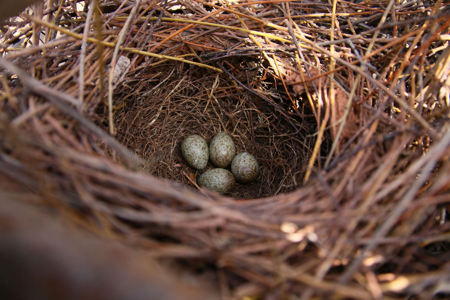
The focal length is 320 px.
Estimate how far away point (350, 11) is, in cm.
25.2
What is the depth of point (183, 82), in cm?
27.6
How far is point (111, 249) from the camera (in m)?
0.133
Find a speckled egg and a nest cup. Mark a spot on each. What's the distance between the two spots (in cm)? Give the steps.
Speckled egg: pixel (217, 180), depth ≈ 27.3 cm
Nest cup: pixel (208, 122), depth ≈ 30.3 cm
Offset across the image ≈ 5.4 cm
Depth offset = 30.3 − 27.3 = 3.0 cm
Distance = √(offset across the image² + depth offset²) = √(5.4² + 3.0²) = 6.2 cm
